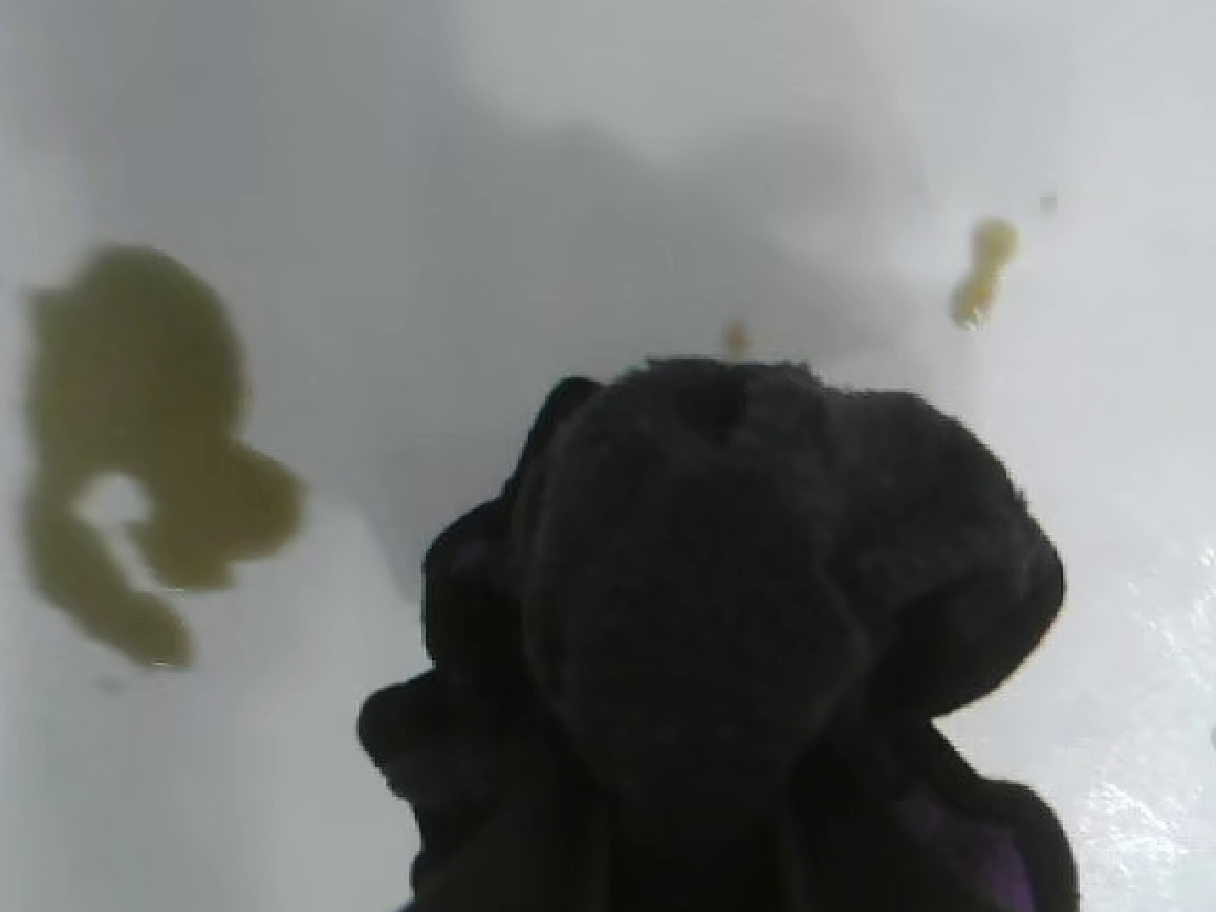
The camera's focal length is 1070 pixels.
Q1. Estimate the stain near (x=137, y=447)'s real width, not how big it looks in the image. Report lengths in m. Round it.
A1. It's about 0.05 m across.

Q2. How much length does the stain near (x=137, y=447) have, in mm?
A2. Estimated 78 mm.

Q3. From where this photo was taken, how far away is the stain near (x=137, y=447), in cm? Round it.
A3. Looks like 20 cm.

